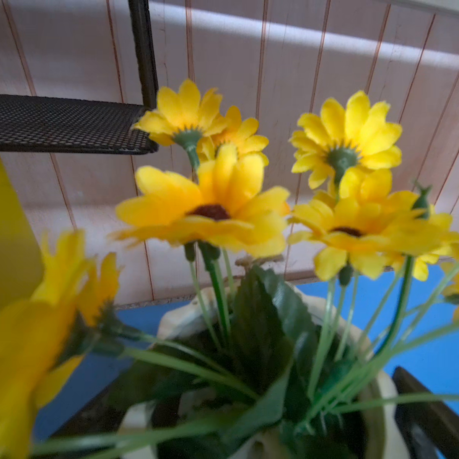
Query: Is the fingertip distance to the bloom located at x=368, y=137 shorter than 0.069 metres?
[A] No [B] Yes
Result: A
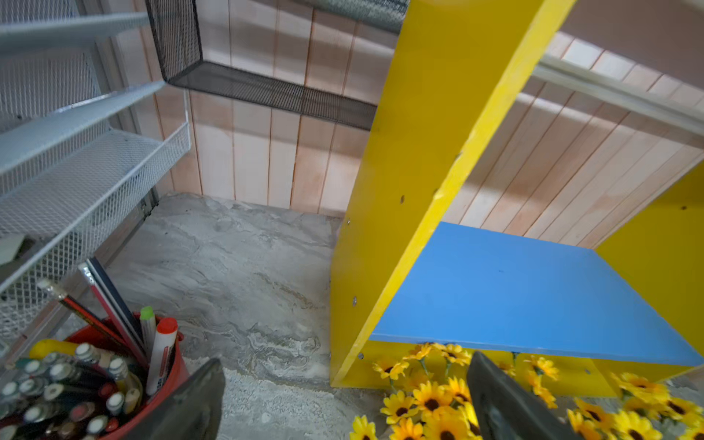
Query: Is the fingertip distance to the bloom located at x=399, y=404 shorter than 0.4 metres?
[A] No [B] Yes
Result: B
